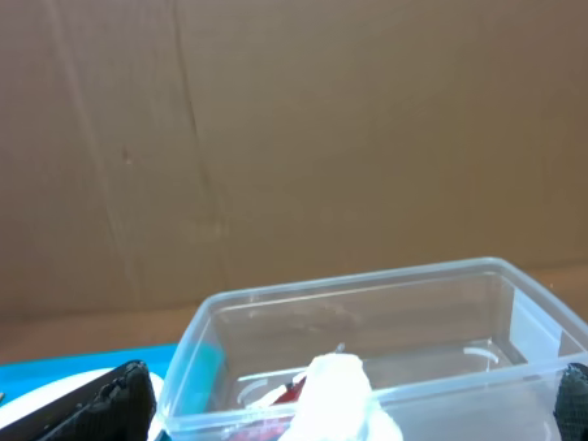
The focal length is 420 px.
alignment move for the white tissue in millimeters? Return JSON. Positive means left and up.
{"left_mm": 7, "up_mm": -172}
